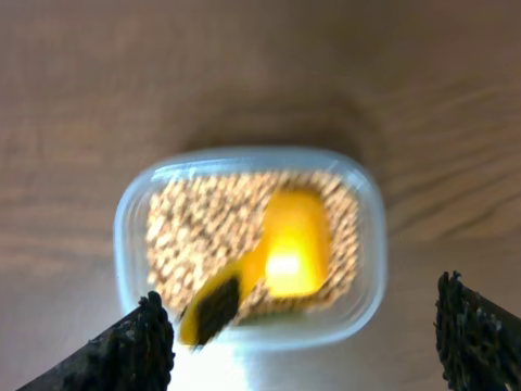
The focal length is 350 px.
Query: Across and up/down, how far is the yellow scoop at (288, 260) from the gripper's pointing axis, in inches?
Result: left by 0.1; down by 2.0
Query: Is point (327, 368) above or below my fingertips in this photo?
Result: below
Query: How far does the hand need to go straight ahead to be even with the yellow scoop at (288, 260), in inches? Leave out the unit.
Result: 4.0
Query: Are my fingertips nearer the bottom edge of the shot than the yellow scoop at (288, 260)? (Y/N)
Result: Y
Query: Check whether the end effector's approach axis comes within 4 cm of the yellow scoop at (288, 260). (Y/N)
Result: N
